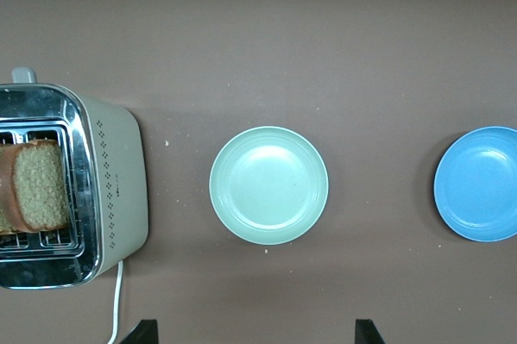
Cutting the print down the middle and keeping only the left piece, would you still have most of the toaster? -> yes
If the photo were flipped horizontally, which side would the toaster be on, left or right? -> right
